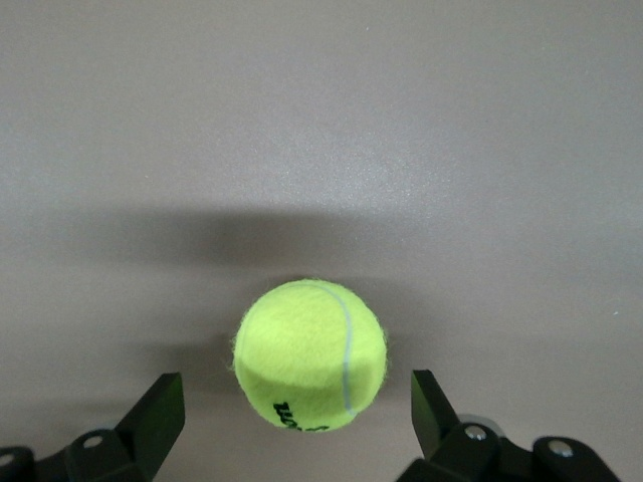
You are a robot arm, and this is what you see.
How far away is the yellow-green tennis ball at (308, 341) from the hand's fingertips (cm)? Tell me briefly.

The distance from the fingertips to the yellow-green tennis ball at (308, 341) is 2.2 centimeters.

